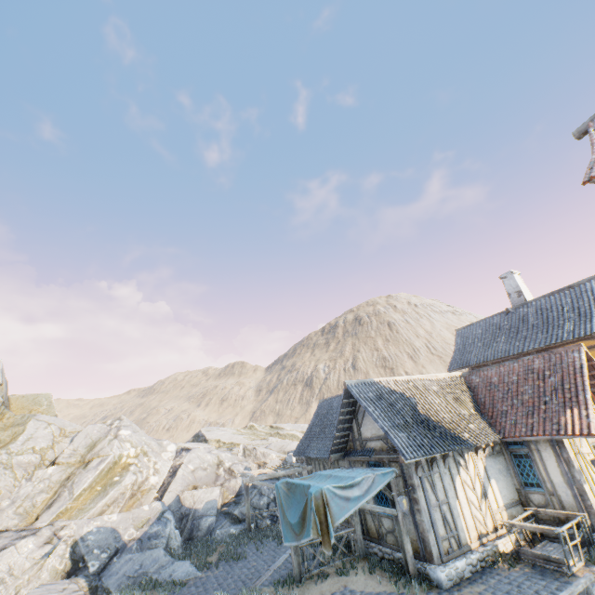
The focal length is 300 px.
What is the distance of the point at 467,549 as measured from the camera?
32.3 feet

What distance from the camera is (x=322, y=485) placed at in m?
9.30

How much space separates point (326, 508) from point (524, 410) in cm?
914

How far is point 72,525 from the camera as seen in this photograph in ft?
47.7

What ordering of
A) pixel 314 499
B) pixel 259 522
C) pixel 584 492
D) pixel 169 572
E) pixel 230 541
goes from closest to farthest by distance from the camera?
pixel 314 499 → pixel 584 492 → pixel 169 572 → pixel 230 541 → pixel 259 522

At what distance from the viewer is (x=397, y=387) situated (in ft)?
45.1

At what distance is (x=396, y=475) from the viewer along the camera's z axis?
1041cm

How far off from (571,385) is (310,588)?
11.9 metres

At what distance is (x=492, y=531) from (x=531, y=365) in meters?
6.82

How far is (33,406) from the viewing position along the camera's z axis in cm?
2519

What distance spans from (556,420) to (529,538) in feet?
13.4

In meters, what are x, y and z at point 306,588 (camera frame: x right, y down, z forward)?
(0.30, 9.71, 9.95)

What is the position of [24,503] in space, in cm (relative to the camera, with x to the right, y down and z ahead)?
(-1466, 1106, 1598)

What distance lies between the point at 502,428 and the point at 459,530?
4505 millimetres

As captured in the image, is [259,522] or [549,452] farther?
[259,522]

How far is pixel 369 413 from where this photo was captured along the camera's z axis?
11.6 meters

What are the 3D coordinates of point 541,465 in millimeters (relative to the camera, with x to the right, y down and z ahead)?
(9184, 6315, 11195)

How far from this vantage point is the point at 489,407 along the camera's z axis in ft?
44.5

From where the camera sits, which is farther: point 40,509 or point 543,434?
point 40,509

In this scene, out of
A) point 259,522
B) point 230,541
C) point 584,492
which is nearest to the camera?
point 584,492

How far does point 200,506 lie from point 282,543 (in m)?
6.65

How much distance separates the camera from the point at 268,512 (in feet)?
55.2

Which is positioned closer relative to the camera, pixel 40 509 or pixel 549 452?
pixel 549 452
